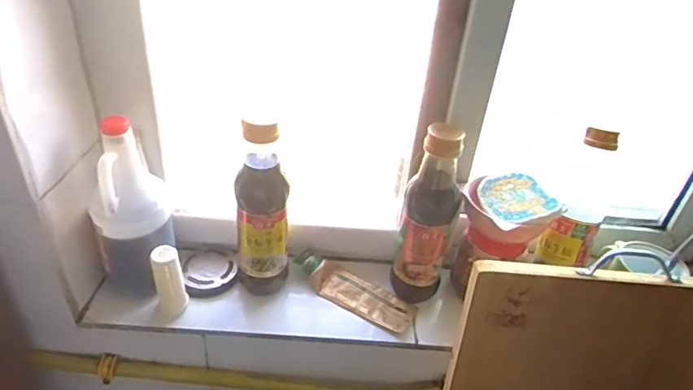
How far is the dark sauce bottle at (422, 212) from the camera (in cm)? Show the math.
Edges: (451, 124), (406, 302)
Physical size ≈ 22.3 cm
Apparent size = sqrt((451 - 406)^2 + (302 - 124)^2) = 184 px
Focal length ≈ 520 px
Depth = focal length * physical size / apparent size = 520 * 22.3 / 184 = 63.0 cm
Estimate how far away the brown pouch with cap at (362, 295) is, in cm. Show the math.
Edges: (294, 260), (412, 325)
Physical size ≈ 17.4 cm
Apparent size = sqrt((412 - 294)^2 + (325 - 260)^2) = 135 px
Depth = focal length * physical size / apparent size = 520 * 17.4 / 135 = 67.0 cm
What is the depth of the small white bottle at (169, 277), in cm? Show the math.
Edges: (163, 244), (176, 317)
Physical size ≈ 8.6 cm
Apparent size = sqrt((176 - 163)^2 + (317 - 244)^2) = 74 px
Depth = focal length * physical size / apparent size = 520 * 8.6 / 74 = 60.4 cm
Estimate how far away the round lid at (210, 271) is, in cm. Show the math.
Edges: (183, 274), (237, 274)
Physical size ≈ 7.2 cm
Apparent size = 237 - 183 = 54 px
Depth = focal length * physical size / apparent size = 520 * 7.2 / 54 = 69.3 cm
